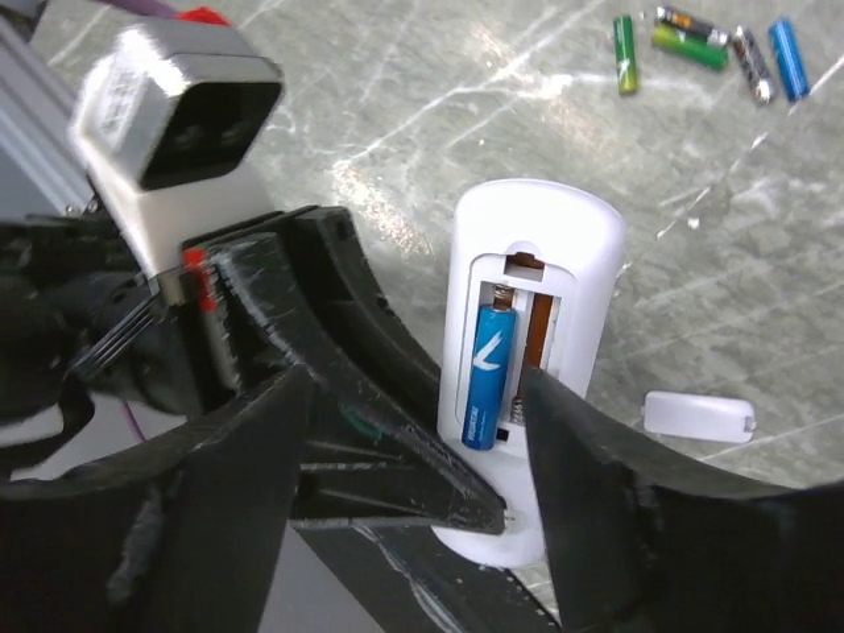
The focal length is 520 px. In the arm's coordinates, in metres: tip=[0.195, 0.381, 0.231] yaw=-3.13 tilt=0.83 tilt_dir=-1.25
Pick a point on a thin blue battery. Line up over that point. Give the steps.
Thin blue battery: at (781, 32)
Spot straight below the gripper: (440, 362)
Error right in the image ≈ 0.138 m
Error up in the image ≈ 0.158 m
Image right, in the arm's axes = (cos(yaw), sin(yaw)) = (cos(-3.13), sin(-3.13)) = (-1.000, -0.012)
Image up, in the arm's axes = (-sin(yaw), cos(yaw)) = (0.012, -1.000)
Move = error right × image right + error up × image up = 0.138 × (-1.000, -0.012) + 0.158 × (0.012, -1.000) = (-0.136, -0.160) m
New position = tip + move = (0.195, 0.381) + (-0.136, -0.160) = (0.059, 0.221) m
Distance to move = √((-0.136)² + (-0.160)²) = 0.210 m
Already lined up (within 0.02 m)? 0.210 ≥ 0.02, so no
